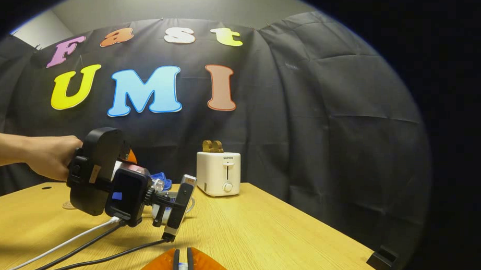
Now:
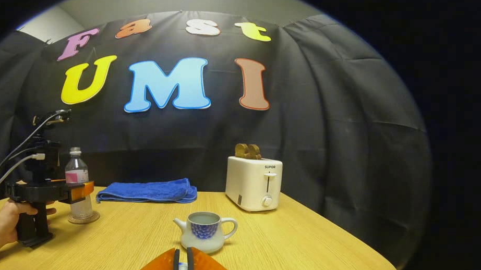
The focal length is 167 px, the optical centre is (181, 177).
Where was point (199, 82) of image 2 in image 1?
[172, 88]
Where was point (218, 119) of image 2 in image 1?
[189, 119]
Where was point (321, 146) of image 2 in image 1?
[284, 140]
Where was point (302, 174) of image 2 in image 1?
[267, 166]
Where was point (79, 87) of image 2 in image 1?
[67, 94]
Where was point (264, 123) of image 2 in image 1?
[230, 122]
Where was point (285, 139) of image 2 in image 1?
[250, 135]
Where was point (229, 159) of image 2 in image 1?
[198, 154]
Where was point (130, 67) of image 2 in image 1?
[113, 76]
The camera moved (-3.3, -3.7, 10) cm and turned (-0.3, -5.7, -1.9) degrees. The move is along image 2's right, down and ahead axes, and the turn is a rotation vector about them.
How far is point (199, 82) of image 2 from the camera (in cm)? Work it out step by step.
Same point in image 1: (172, 88)
Lens distortion: too large to triangulate
Estimated depth ≈ 58.4 cm
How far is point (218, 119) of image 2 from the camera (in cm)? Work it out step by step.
Same point in image 1: (189, 119)
Lens distortion: too large to triangulate
Estimated depth ≈ 61.8 cm
